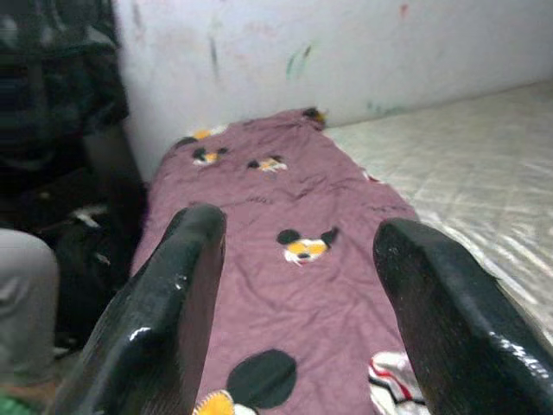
**Question:** Distance of pixel (365, 163) from the lens?
**Answer:** 108.2 centimeters, roughly.

**Question:** how far away is pixel (236, 298) from pixel (365, 163)
**Answer:** roughly 64.2 centimeters

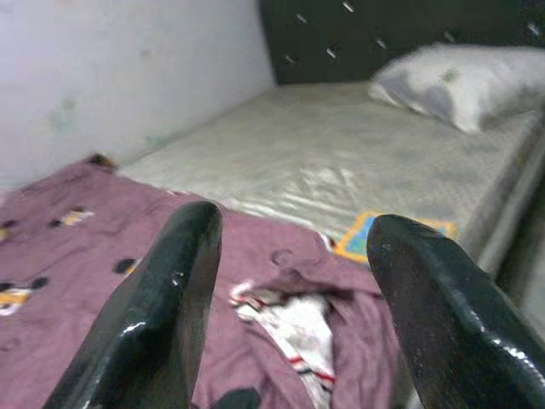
**Question:** Distance of pixel (234, 298) from the lens?
**Answer:** 51.4 centimeters, roughly.

**Question:** how far away is pixel (346, 192) from pixel (333, 197)
**Answer:** roughly 3.6 centimeters

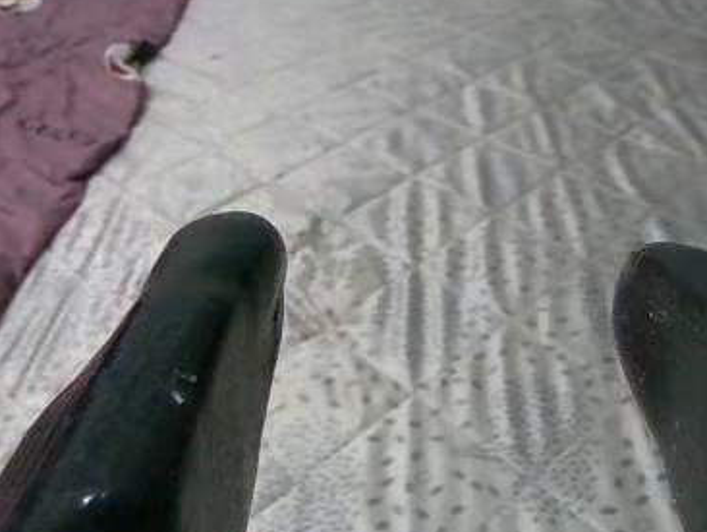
**Question:** Distance of pixel (582, 28) from the lens?
**Answer:** 97.7 centimeters, roughly.

**Question:** how far away is pixel (335, 254) from pixel (113, 120)
**Answer:** roughly 34.6 centimeters

